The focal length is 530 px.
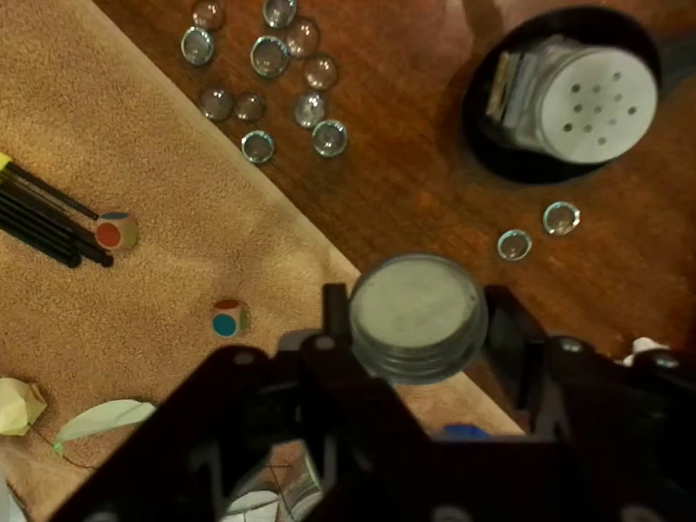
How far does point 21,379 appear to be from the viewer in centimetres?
38.4

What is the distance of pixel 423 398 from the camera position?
37.0cm

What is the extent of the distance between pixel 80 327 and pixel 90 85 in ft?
0.546

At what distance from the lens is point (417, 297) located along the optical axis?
0.174 metres

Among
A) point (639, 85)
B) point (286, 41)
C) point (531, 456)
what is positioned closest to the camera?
point (531, 456)

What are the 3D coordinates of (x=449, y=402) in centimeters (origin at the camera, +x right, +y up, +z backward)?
(7.0, -9.7, -37.0)

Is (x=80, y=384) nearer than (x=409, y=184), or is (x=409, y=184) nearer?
(x=409, y=184)

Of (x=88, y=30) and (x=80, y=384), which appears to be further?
(x=80, y=384)

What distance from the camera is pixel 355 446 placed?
0.087 meters

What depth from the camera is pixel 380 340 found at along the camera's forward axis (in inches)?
7.01

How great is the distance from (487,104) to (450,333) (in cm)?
15.1

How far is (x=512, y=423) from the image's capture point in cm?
37.6

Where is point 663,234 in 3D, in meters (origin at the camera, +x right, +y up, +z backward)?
(0.185, 0.016, -0.325)

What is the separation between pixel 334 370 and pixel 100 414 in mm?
313

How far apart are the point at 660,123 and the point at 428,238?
5.50 inches

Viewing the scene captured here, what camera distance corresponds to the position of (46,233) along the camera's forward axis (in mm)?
329

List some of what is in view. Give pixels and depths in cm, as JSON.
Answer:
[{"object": "jar", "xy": [599, 106], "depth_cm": 20.1}, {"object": "black bowl", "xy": [478, 135], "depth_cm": 27.8}, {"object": "grey lid", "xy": [412, 301], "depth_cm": 17.5}]

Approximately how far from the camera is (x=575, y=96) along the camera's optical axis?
20.0 cm
